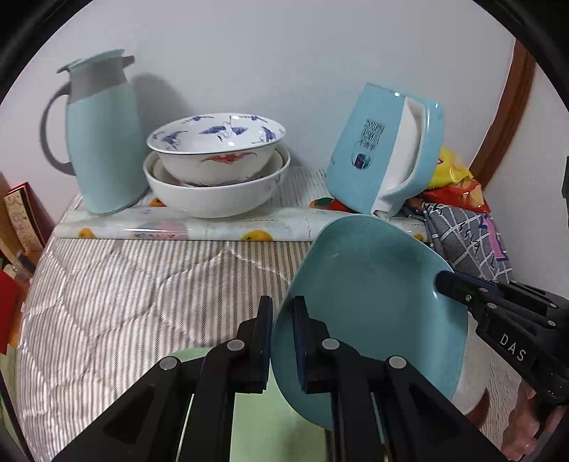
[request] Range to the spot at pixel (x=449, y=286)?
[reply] Approx. 5.2 in
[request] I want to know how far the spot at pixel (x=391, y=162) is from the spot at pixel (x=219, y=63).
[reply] Approx. 11.9 in
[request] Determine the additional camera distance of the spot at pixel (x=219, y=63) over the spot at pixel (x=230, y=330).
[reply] Approx. 1.7 in
